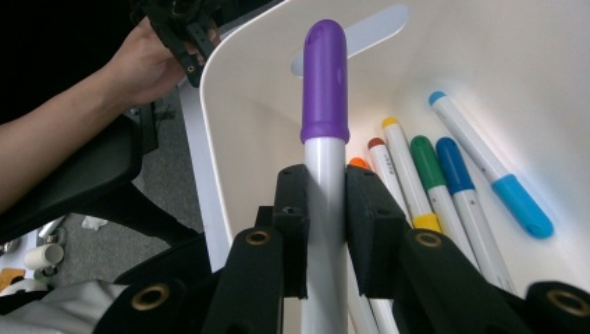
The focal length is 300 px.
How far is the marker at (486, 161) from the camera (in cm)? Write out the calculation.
Actual span ≈ 13.1 cm
Opposite edges: (432, 93), (546, 236)
Span in the image = √((546 − 432)² + (236 − 93)²) = 183 px
Depth = focal length × actual span ÷ span in the image = 300 × 13.1 ÷ 183 = 21.5 cm
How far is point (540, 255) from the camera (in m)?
0.206
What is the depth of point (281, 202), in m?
0.079
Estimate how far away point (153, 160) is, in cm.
125.0
